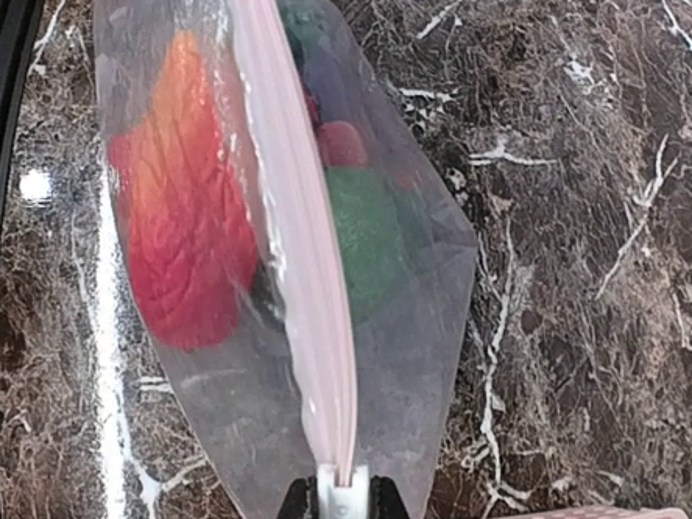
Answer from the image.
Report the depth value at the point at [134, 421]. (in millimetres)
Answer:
308 mm
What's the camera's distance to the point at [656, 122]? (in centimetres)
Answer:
39.7 cm
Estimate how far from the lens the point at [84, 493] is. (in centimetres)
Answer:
29.3 cm
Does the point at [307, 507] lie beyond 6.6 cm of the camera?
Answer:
yep
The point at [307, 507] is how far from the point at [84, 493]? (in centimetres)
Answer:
28.6 cm
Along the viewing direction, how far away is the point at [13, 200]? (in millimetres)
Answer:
335 mm
